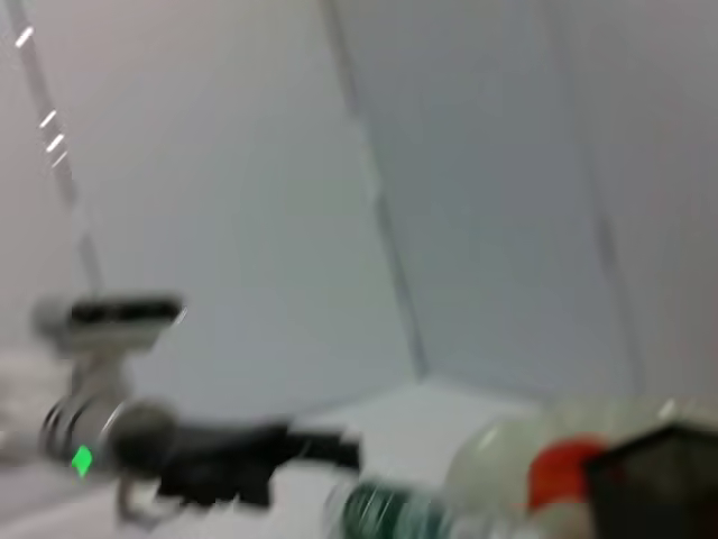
What is the depth value of the point at (145, 45)?
Relative to the camera, the point at (145, 45) sits at a depth of 0.870 m.

Range to the orange near (561, 471)?
The depth of the orange near (561, 471) is 0.476 m.

What distance is the bottle near (394, 512) from the camera at?
The bottle near (394, 512) has a depth from the camera of 0.468 m.

Tell me the distance from the viewpoint to the point at (574, 189).
The camera sees the point at (574, 189) at a depth of 0.659 m.

